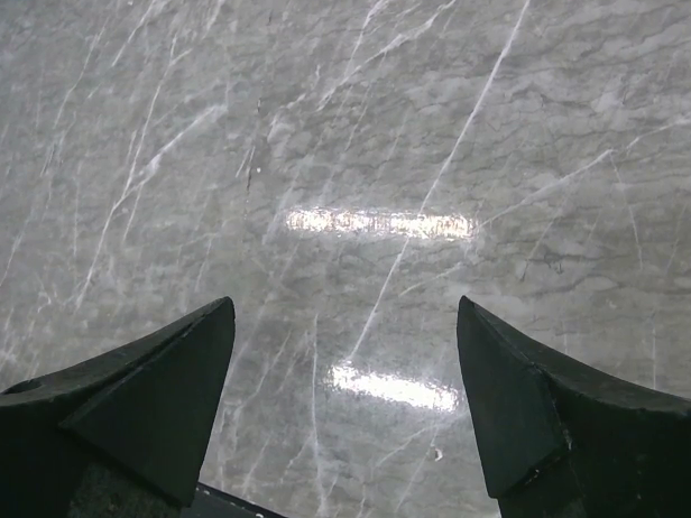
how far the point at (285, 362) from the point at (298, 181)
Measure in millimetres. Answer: 137 mm
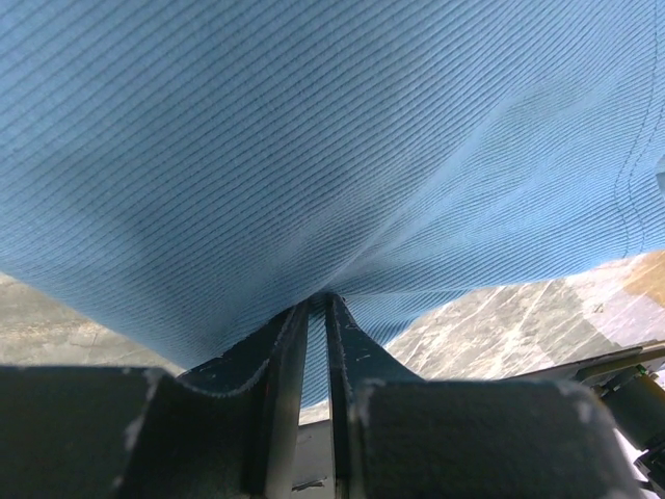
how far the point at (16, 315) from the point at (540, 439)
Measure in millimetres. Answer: 131 mm
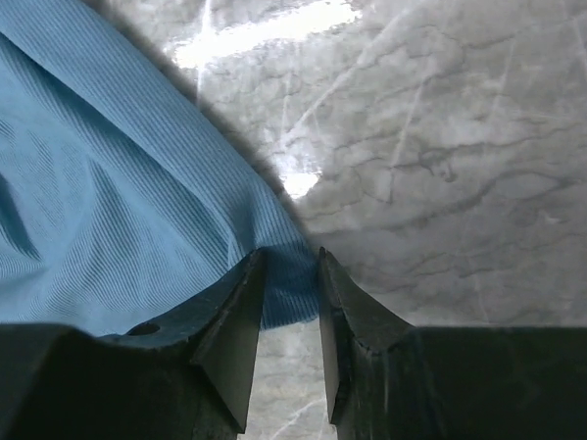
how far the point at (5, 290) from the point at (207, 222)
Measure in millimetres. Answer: 143 mm
